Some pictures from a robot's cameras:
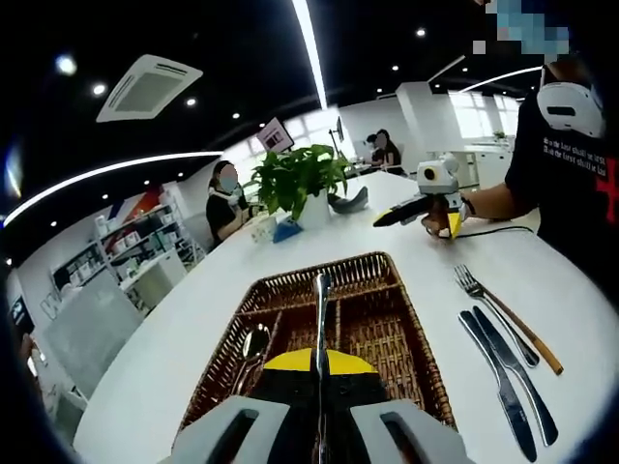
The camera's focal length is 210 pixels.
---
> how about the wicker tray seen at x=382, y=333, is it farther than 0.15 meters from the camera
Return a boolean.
True
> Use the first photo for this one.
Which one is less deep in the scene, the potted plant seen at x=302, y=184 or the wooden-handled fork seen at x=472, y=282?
The wooden-handled fork.
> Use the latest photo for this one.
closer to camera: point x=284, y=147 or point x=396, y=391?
Point x=396, y=391.
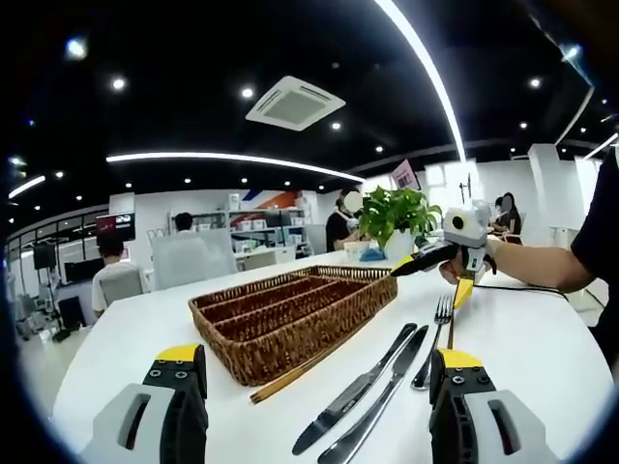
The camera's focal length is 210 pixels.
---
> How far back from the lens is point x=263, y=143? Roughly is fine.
3.06 meters.
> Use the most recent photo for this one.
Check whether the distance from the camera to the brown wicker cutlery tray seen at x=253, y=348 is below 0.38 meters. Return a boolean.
True
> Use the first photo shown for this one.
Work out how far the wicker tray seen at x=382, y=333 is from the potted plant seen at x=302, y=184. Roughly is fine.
0.53 meters.
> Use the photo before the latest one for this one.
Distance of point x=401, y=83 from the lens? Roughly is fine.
3.10 meters.
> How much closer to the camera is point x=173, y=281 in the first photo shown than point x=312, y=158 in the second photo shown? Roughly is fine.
1.92 meters.
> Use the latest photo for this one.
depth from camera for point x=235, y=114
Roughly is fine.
2.10 meters.
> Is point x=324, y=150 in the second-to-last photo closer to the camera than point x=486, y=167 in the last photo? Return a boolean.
True
